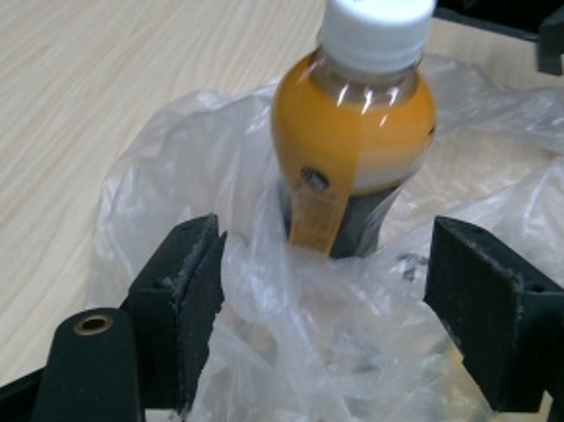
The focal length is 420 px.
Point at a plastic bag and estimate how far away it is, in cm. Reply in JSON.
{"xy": [369, 353], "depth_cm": 20.6}
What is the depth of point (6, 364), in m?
0.215
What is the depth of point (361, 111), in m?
0.128
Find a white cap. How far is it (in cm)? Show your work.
Pixel: (375, 18)
Endpoints: (320, 30), (427, 30)
Apparent size = 427 − 320 = 107 px
True size ≈ 2.9 cm
Depth = focal length × true size / apparent size = 420 × 2.9 / 107 = 11.4 cm
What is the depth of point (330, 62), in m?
0.123
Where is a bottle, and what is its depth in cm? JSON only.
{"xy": [353, 105], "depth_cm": 12.7}
